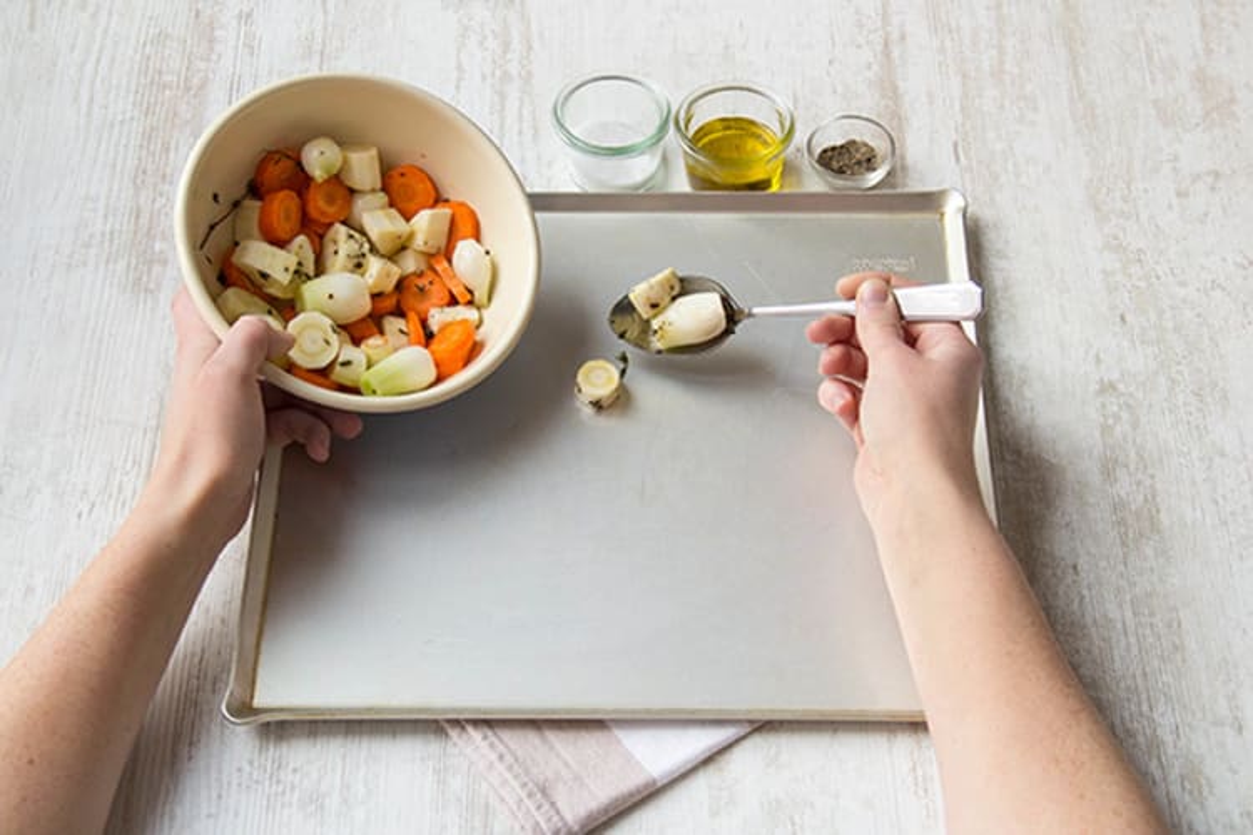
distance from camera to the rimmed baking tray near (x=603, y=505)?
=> 1.15 metres or so.
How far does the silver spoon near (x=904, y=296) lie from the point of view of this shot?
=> It's 1.14 metres away.
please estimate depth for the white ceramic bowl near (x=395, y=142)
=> Roughly 1.19 metres from the viewpoint.
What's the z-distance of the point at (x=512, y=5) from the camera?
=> About 1.34 metres.
